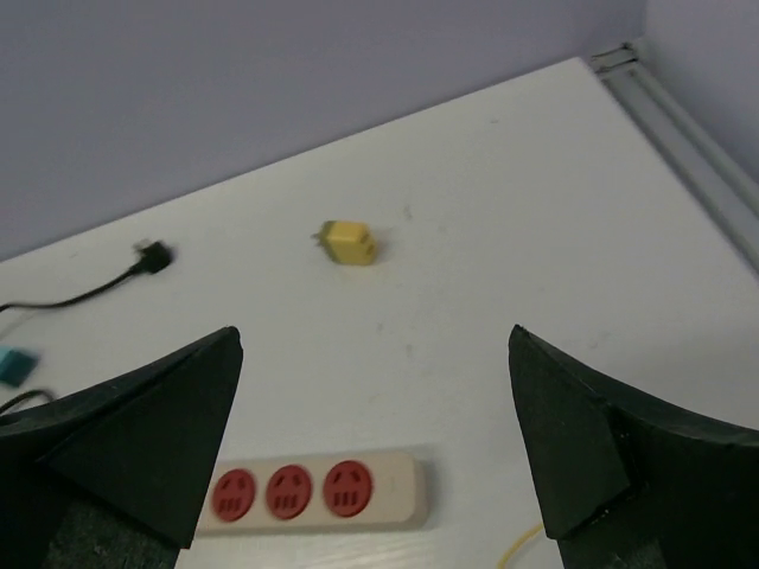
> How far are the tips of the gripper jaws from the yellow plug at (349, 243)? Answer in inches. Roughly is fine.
12
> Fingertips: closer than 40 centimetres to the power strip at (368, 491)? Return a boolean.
true
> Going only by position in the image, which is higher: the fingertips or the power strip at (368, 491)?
the fingertips
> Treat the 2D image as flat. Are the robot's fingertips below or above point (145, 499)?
above
